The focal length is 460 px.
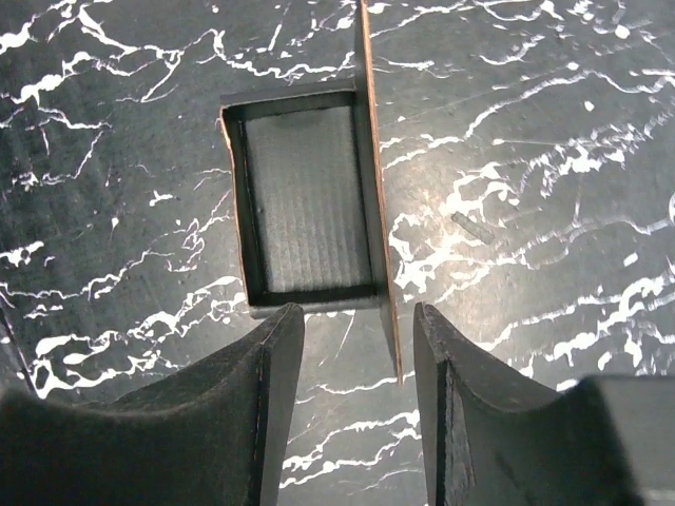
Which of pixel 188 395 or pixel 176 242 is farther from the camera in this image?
pixel 176 242

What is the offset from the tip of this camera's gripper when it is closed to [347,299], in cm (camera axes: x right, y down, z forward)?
(0.1, 1.2, 15.4)

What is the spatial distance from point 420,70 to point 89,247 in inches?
9.72

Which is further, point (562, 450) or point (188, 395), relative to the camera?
point (188, 395)

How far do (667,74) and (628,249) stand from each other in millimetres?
112

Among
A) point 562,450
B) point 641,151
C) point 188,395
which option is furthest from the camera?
point 641,151

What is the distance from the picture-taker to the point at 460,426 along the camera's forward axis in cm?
6.6

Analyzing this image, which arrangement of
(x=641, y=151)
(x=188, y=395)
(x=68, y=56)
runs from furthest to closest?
1. (x=68, y=56)
2. (x=641, y=151)
3. (x=188, y=395)

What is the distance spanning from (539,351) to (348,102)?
0.672ft

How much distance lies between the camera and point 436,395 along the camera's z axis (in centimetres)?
8.9

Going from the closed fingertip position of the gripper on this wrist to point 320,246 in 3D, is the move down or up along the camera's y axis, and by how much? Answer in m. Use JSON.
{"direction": "up", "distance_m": 0.024}

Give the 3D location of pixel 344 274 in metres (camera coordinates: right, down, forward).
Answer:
(0.005, 0.014, 0.302)

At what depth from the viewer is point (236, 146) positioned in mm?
294

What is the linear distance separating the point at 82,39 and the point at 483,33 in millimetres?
255

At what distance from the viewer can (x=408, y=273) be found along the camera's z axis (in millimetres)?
297

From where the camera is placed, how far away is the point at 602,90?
0.273 m

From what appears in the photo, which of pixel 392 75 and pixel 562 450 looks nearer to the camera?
pixel 562 450

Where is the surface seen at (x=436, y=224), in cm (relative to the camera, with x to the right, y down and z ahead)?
(6.4, -1.9, 29.3)

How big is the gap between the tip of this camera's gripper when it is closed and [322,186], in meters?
0.163

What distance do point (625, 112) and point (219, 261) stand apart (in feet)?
0.914

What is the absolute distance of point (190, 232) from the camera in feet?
1.022

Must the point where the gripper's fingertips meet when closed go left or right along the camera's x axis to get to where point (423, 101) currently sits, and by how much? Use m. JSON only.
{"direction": "right", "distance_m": 0.049}

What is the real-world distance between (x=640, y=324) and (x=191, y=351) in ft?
0.989

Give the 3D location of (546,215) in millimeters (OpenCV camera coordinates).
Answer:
(135, -24, 284)

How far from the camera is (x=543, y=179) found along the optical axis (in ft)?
0.925

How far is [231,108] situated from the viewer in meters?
0.290

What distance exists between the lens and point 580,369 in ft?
0.952
